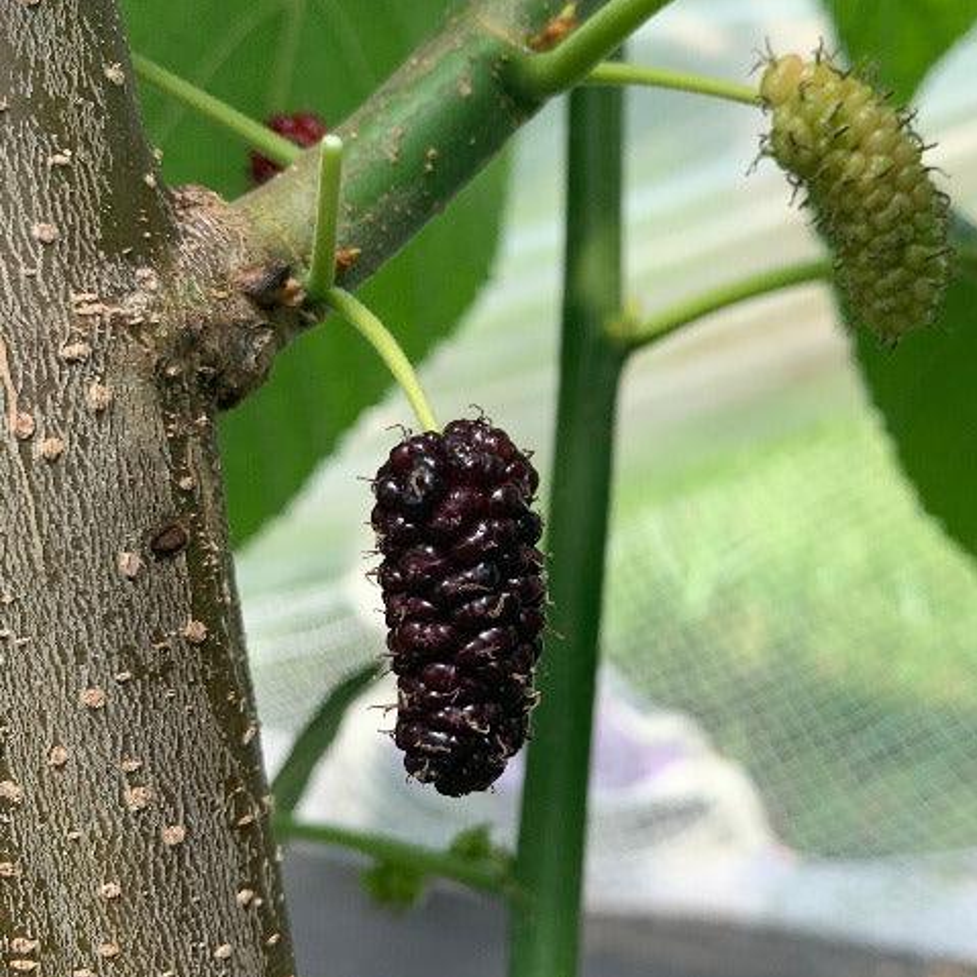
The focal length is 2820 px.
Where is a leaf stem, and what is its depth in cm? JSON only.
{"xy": [402, 855], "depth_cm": 34.9}
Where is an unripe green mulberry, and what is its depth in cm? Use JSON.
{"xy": [861, 190], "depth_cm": 27.6}
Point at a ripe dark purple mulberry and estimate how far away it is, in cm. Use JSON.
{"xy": [459, 598], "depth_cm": 24.4}
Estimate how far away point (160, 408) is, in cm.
24.3
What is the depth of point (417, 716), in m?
0.243
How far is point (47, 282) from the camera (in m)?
0.239
